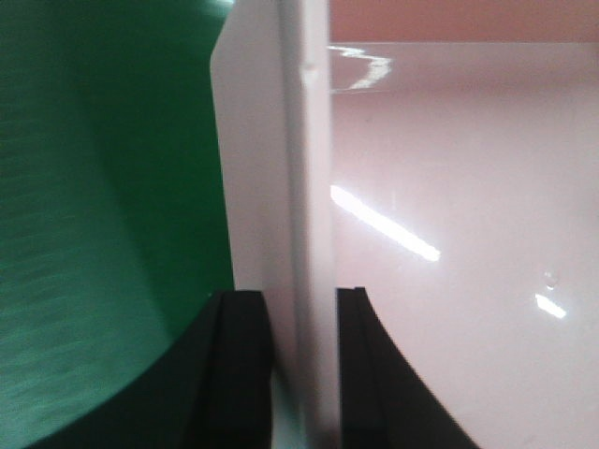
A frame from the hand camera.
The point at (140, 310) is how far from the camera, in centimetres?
28.8 cm
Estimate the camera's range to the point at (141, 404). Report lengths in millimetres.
68 mm
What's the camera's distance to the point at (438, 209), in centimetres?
23.4 cm
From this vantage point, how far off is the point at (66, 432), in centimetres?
6.2 cm
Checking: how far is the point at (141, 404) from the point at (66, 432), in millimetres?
10 mm
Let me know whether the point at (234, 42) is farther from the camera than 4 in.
Yes
